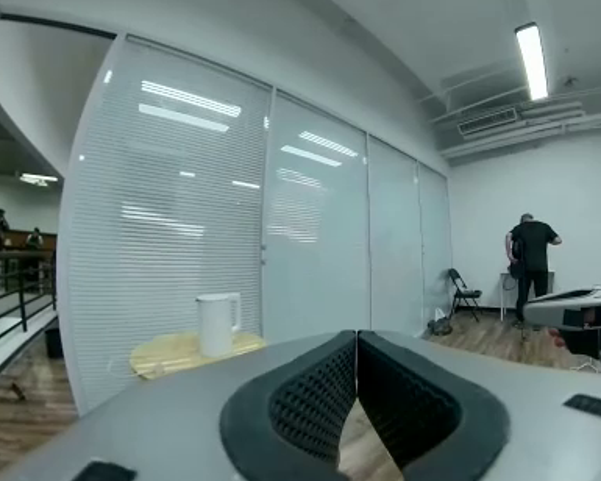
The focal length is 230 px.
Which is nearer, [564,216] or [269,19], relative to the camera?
[269,19]

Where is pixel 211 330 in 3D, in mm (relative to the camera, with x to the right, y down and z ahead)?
(-391, 387, 1008)

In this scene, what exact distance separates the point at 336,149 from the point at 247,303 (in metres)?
1.519

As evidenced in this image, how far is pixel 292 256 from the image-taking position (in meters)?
1.783

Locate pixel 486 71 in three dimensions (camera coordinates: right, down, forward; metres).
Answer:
(2.340, -2.234, 1.987)

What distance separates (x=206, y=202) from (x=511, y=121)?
387.3cm

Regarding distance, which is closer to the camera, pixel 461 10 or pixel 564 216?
pixel 461 10

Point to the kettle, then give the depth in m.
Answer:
(217, 325), 1.020 m

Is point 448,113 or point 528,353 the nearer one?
point 528,353

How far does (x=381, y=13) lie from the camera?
5.385 ft

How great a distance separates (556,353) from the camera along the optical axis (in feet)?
4.650

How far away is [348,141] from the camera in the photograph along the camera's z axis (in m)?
2.166

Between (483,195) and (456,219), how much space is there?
0.629 m

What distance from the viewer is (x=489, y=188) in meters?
3.076

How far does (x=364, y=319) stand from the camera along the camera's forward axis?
2.202 metres

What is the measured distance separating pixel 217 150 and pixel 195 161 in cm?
16.2

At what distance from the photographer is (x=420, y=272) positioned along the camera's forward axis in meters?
2.865

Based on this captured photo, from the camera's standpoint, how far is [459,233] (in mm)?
3488
